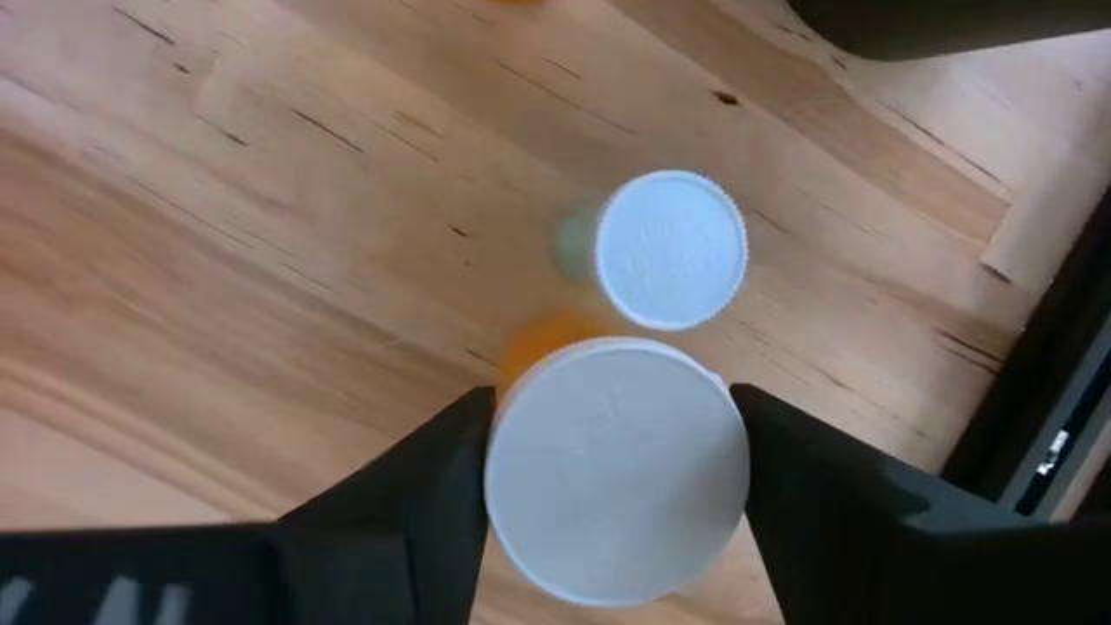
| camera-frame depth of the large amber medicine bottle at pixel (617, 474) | 8.8 cm |
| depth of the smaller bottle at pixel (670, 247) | 9.3 cm |
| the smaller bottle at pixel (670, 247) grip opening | 2.7 cm |
